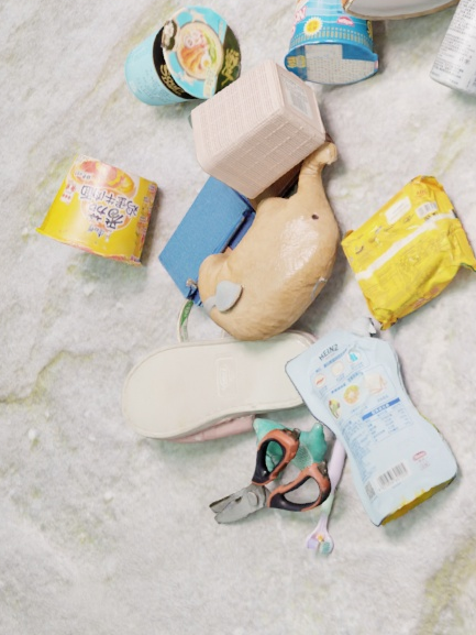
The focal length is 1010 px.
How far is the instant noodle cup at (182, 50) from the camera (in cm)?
121.5
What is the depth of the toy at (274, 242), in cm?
106.1
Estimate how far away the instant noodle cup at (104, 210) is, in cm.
126.1
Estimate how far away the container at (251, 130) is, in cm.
105.6
